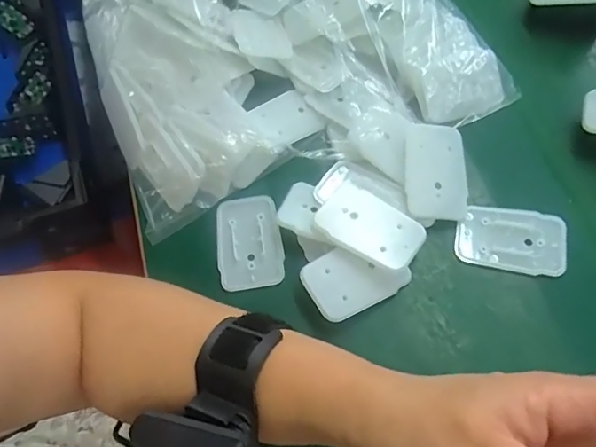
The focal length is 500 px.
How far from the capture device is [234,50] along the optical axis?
1.245 ft

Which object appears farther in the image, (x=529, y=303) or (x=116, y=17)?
(x=116, y=17)

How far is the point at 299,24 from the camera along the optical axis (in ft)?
1.309

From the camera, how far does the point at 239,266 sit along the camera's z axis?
342mm

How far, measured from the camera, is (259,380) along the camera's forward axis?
0.231 m

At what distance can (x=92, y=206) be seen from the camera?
0.476 meters

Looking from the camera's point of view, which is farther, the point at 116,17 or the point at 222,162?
the point at 116,17

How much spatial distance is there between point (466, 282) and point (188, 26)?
0.275 meters

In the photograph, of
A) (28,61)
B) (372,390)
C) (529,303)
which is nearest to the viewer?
(372,390)

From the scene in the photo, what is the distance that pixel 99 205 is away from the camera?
1.569ft

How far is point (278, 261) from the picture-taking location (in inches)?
13.40

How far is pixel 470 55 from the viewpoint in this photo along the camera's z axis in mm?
368

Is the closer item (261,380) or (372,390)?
(372,390)

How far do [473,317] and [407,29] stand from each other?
0.213 metres

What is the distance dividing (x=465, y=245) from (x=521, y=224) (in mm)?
40

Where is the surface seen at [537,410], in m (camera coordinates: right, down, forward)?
(0.086, 0.067, 0.180)

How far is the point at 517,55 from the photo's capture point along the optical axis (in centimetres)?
43.6

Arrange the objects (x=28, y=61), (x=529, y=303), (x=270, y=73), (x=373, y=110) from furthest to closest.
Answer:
(x=28, y=61) > (x=270, y=73) > (x=373, y=110) > (x=529, y=303)

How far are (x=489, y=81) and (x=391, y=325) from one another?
19.6 centimetres

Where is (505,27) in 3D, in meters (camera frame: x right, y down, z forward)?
(0.186, -0.175, 0.448)

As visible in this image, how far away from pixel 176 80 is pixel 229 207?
0.331 ft

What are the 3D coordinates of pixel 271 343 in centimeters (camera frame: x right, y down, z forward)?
(-1.3, 5.8, 24.1)

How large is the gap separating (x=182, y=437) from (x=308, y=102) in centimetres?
25.8
